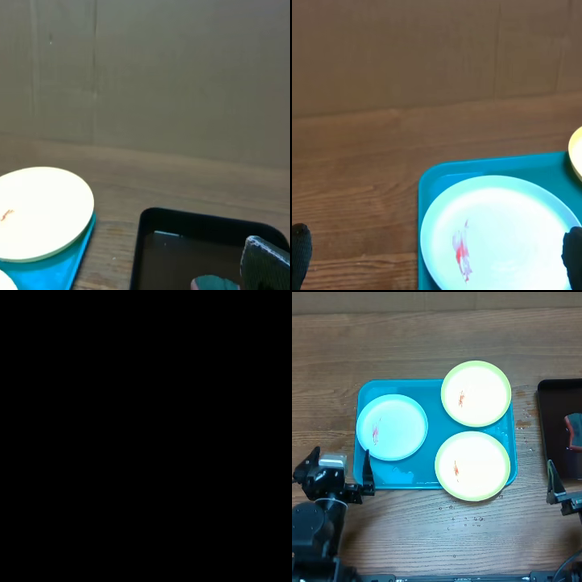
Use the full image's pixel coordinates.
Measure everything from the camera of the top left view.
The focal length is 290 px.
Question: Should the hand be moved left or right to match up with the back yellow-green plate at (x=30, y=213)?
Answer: left

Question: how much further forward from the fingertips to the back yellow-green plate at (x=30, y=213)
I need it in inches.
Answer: 11.2 inches

